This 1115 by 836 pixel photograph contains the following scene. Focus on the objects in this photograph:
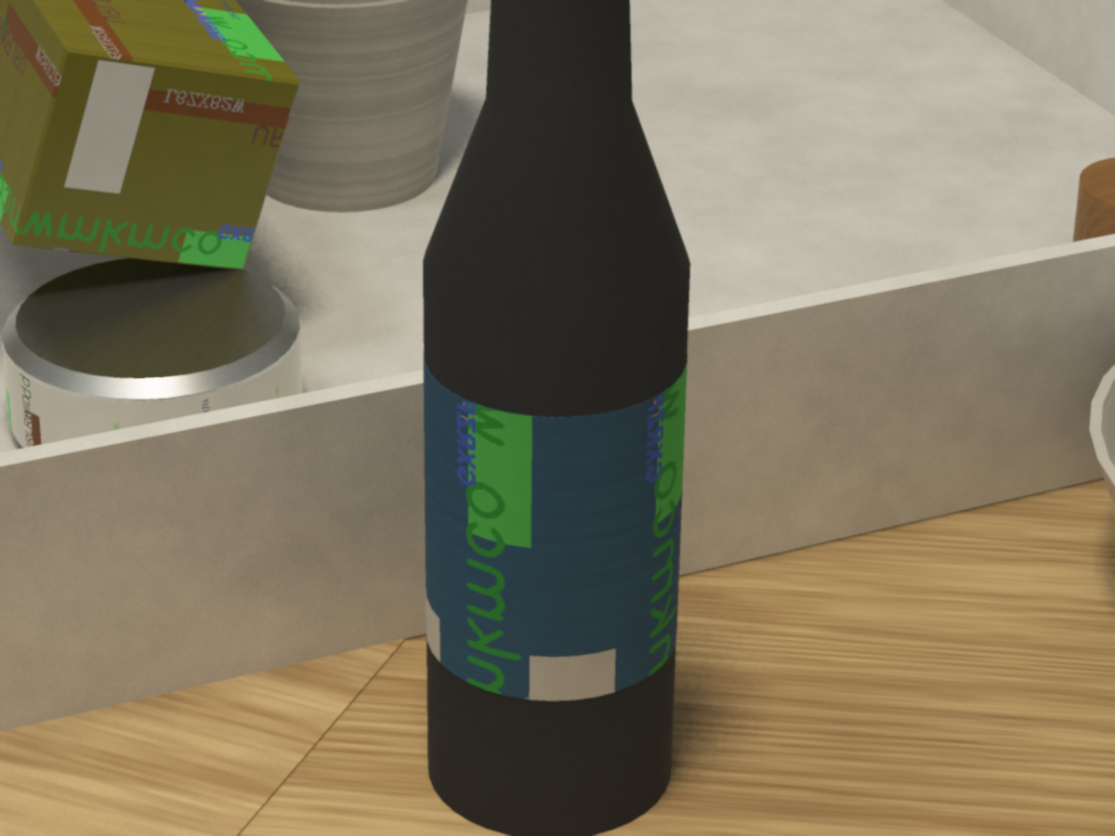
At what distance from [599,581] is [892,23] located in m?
0.53

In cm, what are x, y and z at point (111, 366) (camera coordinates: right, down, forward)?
(-12.4, -1.4, 83.9)

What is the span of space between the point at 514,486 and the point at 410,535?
11.0 cm

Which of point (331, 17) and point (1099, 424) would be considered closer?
point (1099, 424)

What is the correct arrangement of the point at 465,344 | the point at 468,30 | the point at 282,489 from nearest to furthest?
1. the point at 465,344
2. the point at 282,489
3. the point at 468,30

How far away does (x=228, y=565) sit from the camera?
0.76 meters

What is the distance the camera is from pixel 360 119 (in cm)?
98.7

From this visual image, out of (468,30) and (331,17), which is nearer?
(331,17)

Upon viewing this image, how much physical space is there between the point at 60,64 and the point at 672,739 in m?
0.26

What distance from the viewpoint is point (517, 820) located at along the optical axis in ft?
2.35

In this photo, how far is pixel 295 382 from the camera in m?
0.87

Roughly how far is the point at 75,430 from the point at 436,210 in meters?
0.21

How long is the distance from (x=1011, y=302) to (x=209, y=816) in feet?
0.86

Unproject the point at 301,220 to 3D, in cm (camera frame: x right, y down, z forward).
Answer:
(-8.5, -6.6, 100.3)

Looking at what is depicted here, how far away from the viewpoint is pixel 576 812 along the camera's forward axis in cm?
71.4

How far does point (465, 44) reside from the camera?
114.0 cm

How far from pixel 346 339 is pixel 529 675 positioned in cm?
25.7

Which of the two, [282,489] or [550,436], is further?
[282,489]

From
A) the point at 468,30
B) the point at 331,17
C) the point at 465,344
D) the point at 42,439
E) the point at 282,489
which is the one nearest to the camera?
the point at 465,344

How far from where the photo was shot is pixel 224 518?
75.0 centimetres

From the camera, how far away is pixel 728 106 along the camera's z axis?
3.581 ft

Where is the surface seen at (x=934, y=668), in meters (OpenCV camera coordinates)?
(0.098, 0.065, 0.783)

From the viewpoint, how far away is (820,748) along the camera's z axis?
0.75 metres
